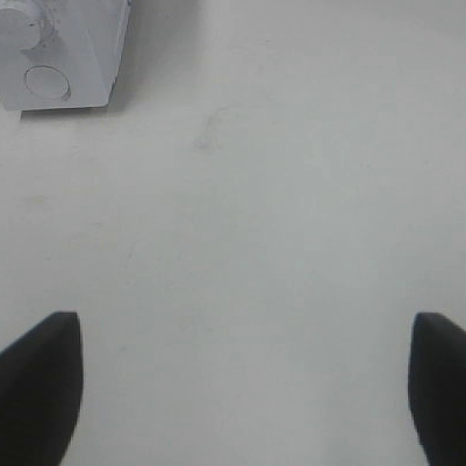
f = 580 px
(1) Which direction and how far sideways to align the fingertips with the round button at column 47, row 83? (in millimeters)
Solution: Left by 163mm
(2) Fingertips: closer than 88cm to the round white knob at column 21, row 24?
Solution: Yes
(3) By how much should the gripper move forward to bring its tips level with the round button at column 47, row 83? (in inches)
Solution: 15.8in
